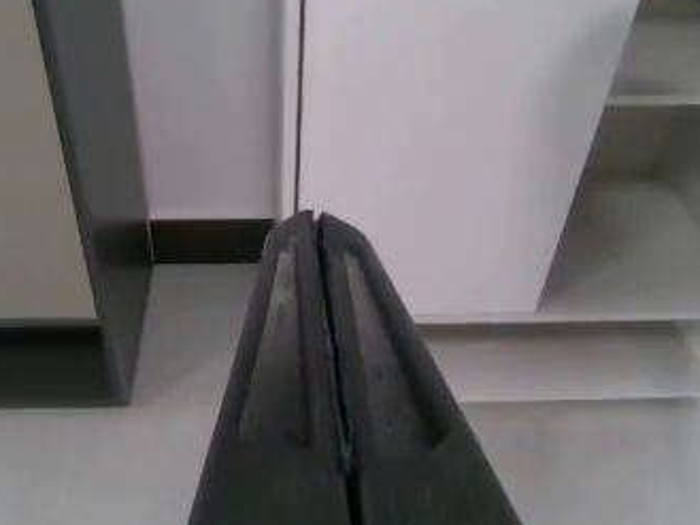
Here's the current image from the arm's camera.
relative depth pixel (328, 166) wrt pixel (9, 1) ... 0.133 meters
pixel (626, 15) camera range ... 0.580 meters
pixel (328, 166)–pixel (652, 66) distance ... 0.375 meters
